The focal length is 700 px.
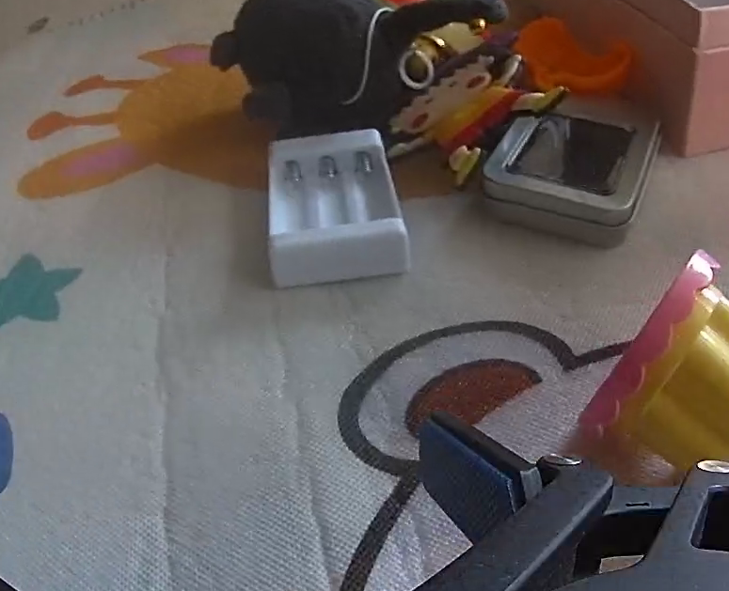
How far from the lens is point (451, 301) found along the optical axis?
23.4 cm

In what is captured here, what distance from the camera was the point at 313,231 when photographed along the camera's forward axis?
23.9 cm

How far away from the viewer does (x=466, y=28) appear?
0.306 m

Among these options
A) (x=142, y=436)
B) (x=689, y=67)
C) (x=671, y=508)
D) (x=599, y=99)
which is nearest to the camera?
(x=671, y=508)

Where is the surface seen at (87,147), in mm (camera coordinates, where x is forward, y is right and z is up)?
(324, -136, 73)

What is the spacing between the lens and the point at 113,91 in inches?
14.44

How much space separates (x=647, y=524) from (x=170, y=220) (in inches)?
9.04

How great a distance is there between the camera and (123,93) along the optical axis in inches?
14.40

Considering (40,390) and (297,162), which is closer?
(40,390)

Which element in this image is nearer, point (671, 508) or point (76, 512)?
point (671, 508)

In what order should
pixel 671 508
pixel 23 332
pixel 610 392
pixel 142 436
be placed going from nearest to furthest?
pixel 671 508 < pixel 610 392 < pixel 142 436 < pixel 23 332

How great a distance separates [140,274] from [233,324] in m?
0.047

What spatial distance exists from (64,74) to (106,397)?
28.5 cm

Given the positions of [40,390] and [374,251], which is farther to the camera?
[374,251]

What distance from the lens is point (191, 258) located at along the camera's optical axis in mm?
259

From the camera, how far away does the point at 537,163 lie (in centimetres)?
26.0

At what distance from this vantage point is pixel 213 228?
0.894ft

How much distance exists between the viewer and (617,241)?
246 millimetres

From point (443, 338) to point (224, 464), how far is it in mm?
78

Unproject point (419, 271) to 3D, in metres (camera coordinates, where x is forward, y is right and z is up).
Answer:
(0.246, 0.019, 0.008)

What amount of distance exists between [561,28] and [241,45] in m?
0.156

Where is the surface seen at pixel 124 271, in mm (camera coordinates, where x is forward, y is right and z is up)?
(254, -90, 9)

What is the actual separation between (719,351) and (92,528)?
0.538 feet
